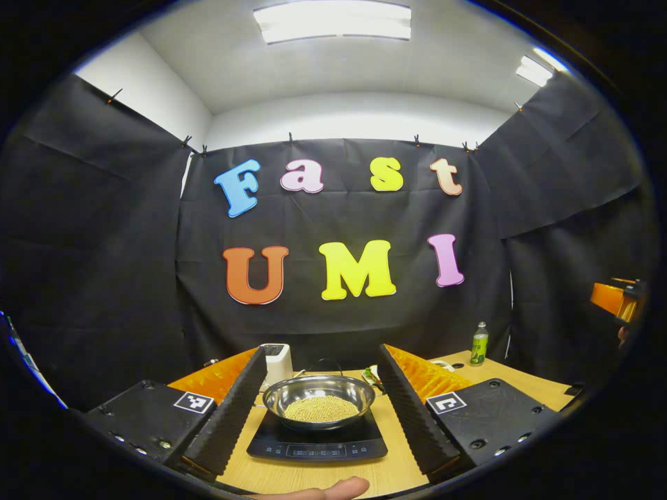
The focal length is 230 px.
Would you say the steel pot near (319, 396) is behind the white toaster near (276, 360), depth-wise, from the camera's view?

no

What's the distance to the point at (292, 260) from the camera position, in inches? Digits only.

42.7

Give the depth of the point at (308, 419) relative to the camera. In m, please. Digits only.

0.388

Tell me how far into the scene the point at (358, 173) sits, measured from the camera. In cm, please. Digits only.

125.6

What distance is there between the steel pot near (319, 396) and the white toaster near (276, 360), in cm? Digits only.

20.4

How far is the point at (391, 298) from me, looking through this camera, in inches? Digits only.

41.4

